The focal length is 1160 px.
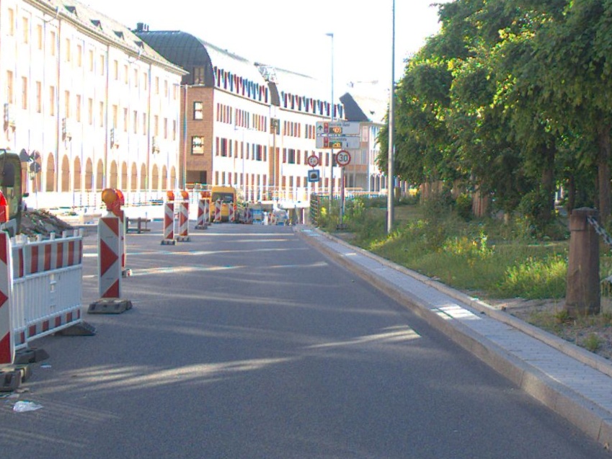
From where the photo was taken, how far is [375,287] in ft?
60.9

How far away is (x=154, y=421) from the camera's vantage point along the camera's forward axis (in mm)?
7947

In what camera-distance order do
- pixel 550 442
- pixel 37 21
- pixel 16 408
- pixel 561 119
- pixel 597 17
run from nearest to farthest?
pixel 550 442, pixel 16 408, pixel 597 17, pixel 561 119, pixel 37 21

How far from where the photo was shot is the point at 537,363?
9.46 m

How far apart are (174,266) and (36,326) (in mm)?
12925

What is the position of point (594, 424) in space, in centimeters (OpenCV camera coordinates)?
(188, 121, 759)

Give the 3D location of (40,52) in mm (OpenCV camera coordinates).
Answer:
(-17699, -11193, 77507)

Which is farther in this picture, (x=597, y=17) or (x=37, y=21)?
(x=37, y=21)

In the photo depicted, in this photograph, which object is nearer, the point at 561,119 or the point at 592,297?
the point at 592,297

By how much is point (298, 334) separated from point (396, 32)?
18.3 meters

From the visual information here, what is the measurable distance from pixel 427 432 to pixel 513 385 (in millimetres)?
2000

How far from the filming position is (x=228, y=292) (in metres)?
18.1

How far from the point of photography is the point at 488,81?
37.5 m

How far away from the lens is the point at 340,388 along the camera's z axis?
30.2 feet

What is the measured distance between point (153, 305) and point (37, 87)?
64.9 m

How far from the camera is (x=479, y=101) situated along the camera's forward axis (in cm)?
3780

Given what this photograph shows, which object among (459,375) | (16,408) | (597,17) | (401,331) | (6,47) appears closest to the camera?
(16,408)

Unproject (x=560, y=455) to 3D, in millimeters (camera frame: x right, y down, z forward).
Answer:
(1496, 1268, 6861)

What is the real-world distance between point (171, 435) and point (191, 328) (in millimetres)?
5813

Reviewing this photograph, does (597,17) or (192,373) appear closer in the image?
(192,373)

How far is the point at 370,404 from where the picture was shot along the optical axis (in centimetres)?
848

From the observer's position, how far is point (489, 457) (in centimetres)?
685

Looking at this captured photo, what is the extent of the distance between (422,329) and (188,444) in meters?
6.05
